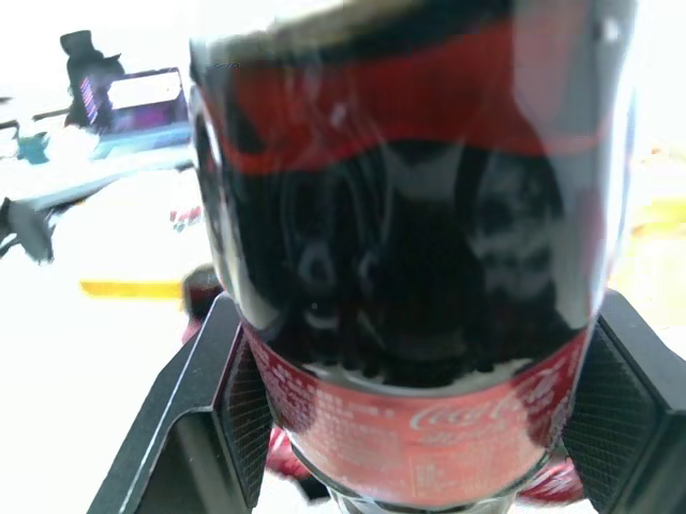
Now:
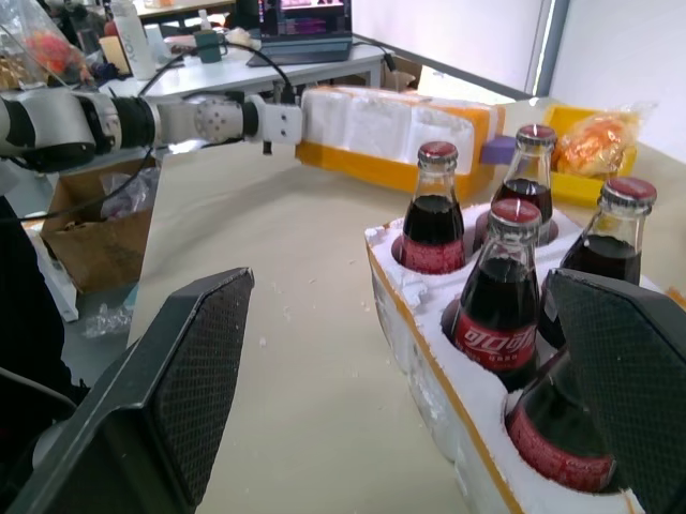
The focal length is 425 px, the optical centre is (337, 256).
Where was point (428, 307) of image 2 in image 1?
hidden
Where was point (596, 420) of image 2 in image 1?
on the gripper
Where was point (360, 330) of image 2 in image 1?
hidden
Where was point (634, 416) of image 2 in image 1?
on the gripper
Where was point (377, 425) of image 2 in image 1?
out of view
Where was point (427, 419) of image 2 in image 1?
out of view
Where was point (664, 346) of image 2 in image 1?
on the gripper
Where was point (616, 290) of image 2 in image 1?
on the gripper
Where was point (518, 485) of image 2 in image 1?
out of view
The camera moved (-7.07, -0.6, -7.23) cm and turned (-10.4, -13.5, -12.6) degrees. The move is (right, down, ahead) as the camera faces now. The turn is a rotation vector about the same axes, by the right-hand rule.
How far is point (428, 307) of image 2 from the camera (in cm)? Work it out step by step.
Match in image 1: hidden, so can't triangulate
Depth ≈ 29.1 cm
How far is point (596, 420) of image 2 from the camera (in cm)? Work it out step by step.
Match in image 1: it moves with the camera, so can't triangulate
Depth ≈ 8.1 cm
